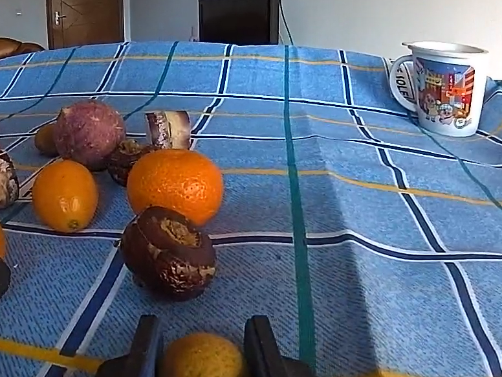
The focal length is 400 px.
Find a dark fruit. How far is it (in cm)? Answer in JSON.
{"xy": [168, 253], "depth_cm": 13.4}
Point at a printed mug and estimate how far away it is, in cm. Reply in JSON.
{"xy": [445, 87], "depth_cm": 34.0}
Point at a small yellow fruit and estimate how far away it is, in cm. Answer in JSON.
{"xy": [204, 373], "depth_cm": 9.3}
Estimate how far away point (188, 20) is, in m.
2.669
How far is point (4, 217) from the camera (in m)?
0.206
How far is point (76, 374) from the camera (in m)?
0.114
